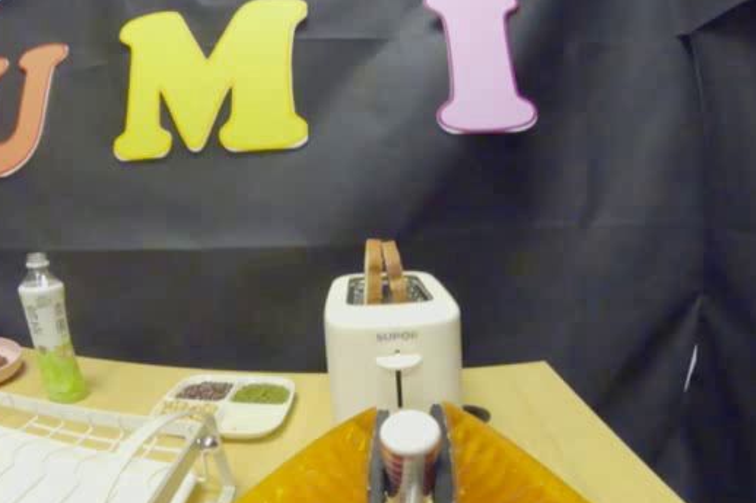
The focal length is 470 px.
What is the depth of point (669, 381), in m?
0.767
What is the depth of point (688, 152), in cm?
73.6
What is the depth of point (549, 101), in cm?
73.4
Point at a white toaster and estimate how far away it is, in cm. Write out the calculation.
Position in the image: (396, 343)
Edge pixels: (325, 350), (460, 336)
Apparent span = sqrt((460 - 325)^2 + (350 - 336)^2) = 136 px
Actual span ≈ 11.4 cm
Depth = focal length * actual span / apparent span = 470 * 11.4 / 136 = 39.4 cm
